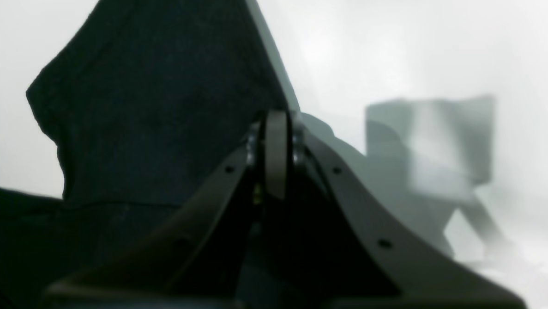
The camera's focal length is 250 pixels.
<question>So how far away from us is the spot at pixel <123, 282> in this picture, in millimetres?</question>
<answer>48 mm</answer>
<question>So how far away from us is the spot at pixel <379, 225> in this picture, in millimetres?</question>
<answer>61 mm</answer>
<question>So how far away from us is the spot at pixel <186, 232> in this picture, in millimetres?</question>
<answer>62 mm</answer>
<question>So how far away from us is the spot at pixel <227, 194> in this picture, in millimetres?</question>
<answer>75 mm</answer>
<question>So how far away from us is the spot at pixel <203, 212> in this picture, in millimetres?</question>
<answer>68 mm</answer>
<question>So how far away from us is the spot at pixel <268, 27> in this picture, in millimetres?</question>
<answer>144 mm</answer>
